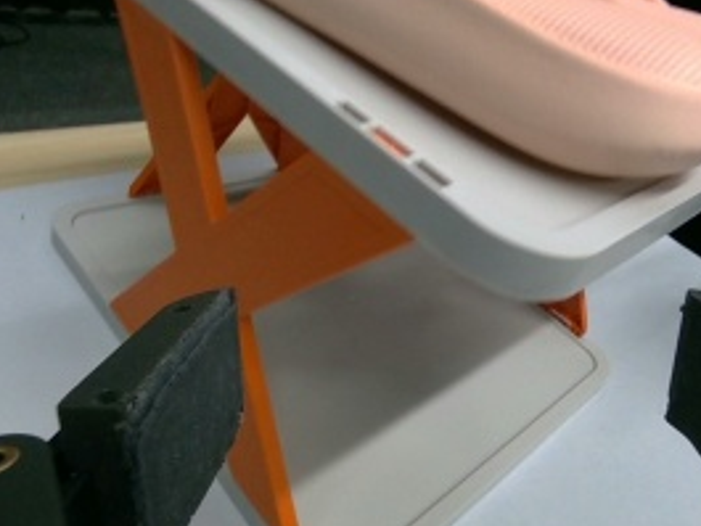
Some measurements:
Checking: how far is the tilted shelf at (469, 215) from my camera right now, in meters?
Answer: 0.11 m.
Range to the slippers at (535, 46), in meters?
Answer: I'd say 0.13 m.
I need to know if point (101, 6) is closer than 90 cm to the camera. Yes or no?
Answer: no
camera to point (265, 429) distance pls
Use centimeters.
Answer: It's 20 cm away.
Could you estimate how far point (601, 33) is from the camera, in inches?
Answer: 5 in, roughly.
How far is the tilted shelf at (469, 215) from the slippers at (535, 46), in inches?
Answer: Somewhere around 2 in.
